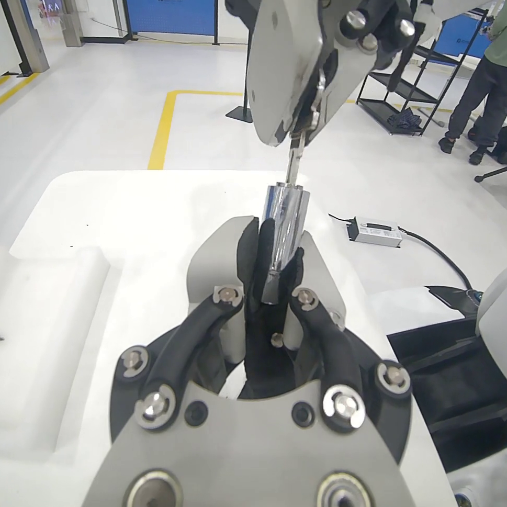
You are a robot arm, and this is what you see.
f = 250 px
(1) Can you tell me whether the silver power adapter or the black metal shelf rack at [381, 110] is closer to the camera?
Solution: silver power adapter
